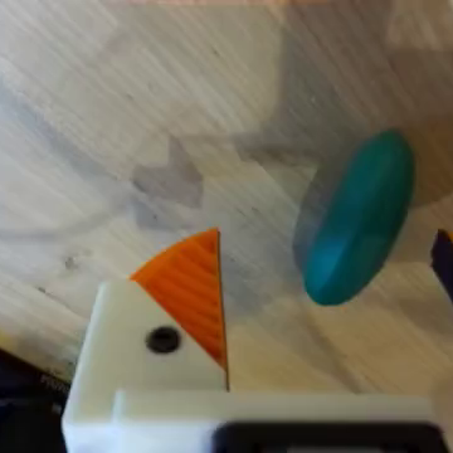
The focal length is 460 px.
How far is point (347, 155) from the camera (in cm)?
20.2
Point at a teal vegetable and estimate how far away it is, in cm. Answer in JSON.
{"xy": [359, 217], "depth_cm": 18.9}
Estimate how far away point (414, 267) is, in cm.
24.2
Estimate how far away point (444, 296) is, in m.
0.256
